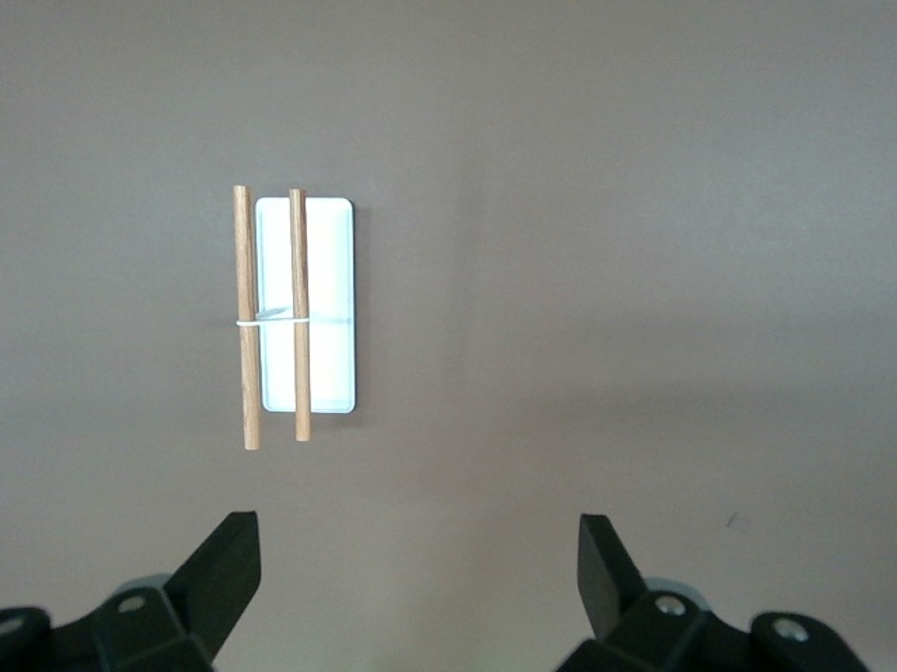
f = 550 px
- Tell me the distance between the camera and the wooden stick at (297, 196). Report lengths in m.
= 0.491
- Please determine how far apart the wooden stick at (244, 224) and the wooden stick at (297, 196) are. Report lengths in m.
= 0.054
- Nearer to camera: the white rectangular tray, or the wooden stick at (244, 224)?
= wooden stick
